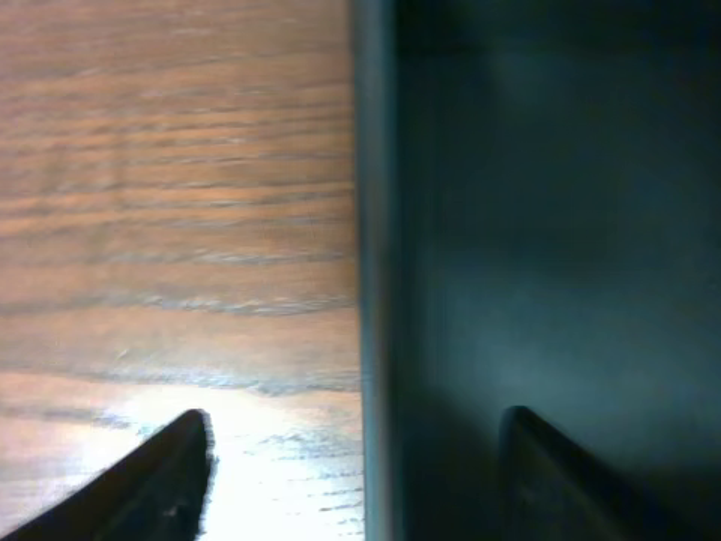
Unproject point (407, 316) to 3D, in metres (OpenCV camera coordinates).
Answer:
(0.015, 0.015, 0.157)

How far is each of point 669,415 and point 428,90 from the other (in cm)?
12.9

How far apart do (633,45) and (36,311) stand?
21.2cm

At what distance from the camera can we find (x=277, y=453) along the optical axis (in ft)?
0.522

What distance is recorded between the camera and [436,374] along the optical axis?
15.8cm

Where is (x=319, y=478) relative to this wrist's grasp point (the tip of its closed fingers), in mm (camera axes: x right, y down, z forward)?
(-11, 34, 64)

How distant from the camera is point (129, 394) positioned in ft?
0.522

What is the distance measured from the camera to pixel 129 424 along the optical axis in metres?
0.159

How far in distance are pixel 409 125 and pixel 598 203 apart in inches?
2.54

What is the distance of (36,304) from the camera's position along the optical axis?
0.158 m

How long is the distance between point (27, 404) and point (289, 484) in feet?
0.300

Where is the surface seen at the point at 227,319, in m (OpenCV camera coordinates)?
(-0.043, 0.016, 0.158)

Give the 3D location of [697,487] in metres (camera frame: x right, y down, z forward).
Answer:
(0.107, 0.069, 0.157)

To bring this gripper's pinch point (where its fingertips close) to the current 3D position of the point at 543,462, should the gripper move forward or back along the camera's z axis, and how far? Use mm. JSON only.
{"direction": "back", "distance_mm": 18}

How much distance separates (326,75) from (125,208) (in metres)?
0.078

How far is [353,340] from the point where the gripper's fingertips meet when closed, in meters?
0.064

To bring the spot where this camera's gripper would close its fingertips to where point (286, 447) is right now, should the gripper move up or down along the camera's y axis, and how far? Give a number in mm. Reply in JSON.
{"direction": "down", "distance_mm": 23}

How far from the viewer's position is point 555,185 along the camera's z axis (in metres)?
0.154

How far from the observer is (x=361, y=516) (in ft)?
0.523

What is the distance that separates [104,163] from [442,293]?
0.387 ft

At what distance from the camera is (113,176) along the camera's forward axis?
15.7 centimetres

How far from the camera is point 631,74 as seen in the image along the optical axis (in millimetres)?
153
